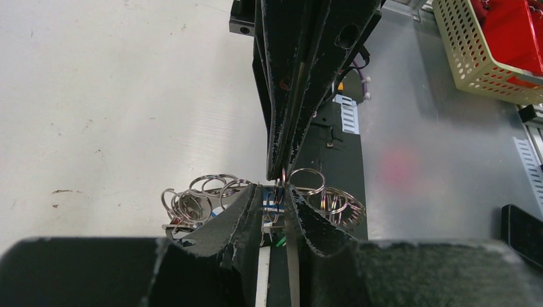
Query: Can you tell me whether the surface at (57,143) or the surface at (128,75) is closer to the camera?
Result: The surface at (57,143).
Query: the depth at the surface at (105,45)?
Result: 37.4 centimetres.
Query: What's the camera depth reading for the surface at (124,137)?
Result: 32.9 centimetres.
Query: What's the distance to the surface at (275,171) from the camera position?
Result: 14.9 centimetres.
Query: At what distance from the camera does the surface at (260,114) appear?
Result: 39.4 centimetres.
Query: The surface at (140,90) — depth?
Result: 36.0 centimetres.
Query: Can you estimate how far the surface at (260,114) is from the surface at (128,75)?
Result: 18.2 centimetres.
